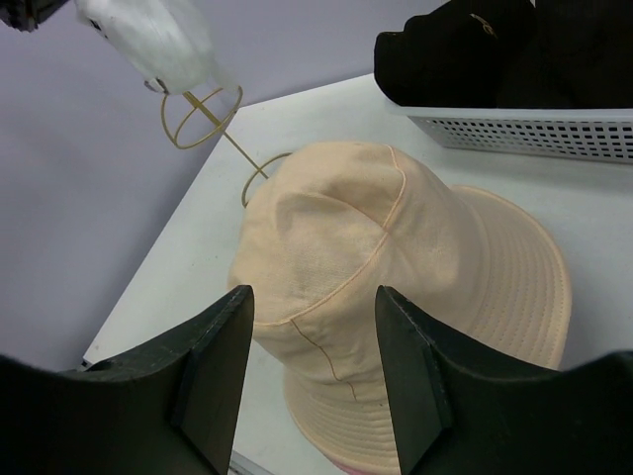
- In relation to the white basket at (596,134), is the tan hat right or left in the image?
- Left.
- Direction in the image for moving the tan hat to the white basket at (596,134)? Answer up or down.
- Up.
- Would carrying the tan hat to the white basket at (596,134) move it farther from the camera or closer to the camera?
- Farther.
